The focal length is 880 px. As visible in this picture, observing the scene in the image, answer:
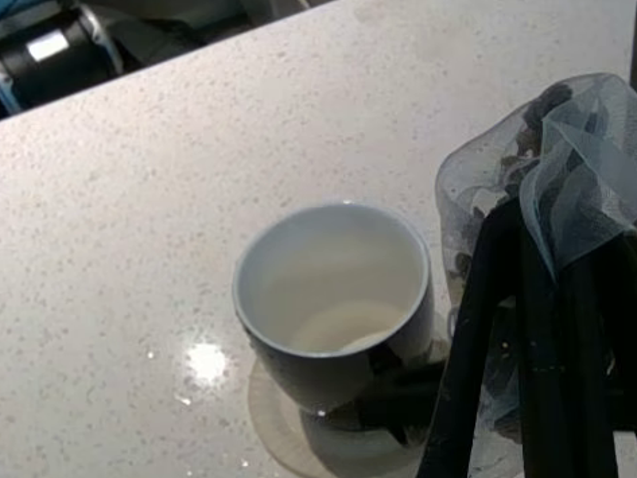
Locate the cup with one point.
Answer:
(334, 294)

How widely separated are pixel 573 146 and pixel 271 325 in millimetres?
313

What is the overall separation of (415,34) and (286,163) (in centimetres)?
15.4

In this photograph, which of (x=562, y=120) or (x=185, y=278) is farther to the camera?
(x=185, y=278)

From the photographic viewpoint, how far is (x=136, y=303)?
541mm

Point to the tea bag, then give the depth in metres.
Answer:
(574, 147), 0.120 metres

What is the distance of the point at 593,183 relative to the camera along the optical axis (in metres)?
0.116

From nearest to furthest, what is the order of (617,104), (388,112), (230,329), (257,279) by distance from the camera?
(617,104) → (257,279) → (230,329) → (388,112)

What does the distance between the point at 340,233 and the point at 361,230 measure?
1.1cm

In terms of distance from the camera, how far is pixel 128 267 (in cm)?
56.1

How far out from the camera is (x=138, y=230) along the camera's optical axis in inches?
22.78

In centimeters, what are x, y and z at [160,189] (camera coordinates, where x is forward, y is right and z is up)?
(60.1, -9.7, 3.3)

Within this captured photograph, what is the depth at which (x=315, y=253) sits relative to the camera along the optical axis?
0.437 m

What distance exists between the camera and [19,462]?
19.11 inches

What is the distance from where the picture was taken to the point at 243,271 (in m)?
0.418

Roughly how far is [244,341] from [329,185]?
0.125 meters

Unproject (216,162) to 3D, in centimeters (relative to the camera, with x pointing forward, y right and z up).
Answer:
(60.8, -6.3, 5.1)

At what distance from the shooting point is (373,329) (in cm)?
44.5

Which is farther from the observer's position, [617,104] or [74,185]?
[74,185]
